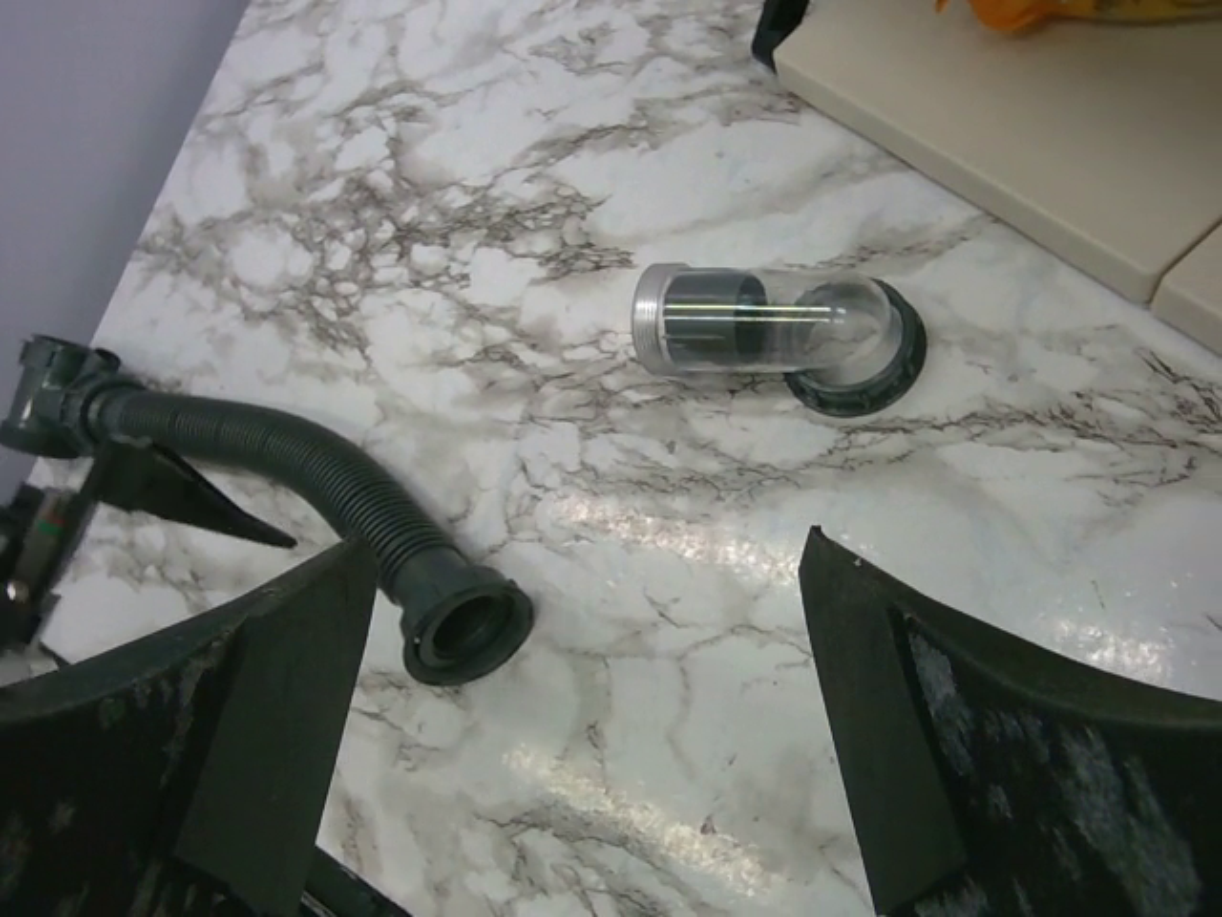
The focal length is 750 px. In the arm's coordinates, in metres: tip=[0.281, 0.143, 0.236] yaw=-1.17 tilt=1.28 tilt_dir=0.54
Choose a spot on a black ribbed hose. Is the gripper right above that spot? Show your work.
Black ribbed hose: pixel (468, 619)
Spot straight below the gripper: (817, 666)
Gap right in the picture ~ -0.171 m
Gap up in the picture ~ 0.031 m
Picture right, in the arm's axes = (cos(yaw), sin(yaw)) = (cos(-1.17), sin(-1.17)) = (0.390, -0.921)
Picture up, in the arm's axes = (-sin(yaw), cos(yaw)) = (0.921, 0.390)
Move = gap right * picture right + gap up * picture up = -0.171 * (0.390, -0.921) + 0.031 * (0.921, 0.390) = (-0.038, 0.170) m
Target = tip + move = (0.281, 0.143) + (-0.038, 0.170) = (0.243, 0.313) m
Length of the move = sqrt((-0.038)**2 + 0.170**2) = 0.174 m
Lined up (within 0.02 m)? 0.174 >= 0.02, so no
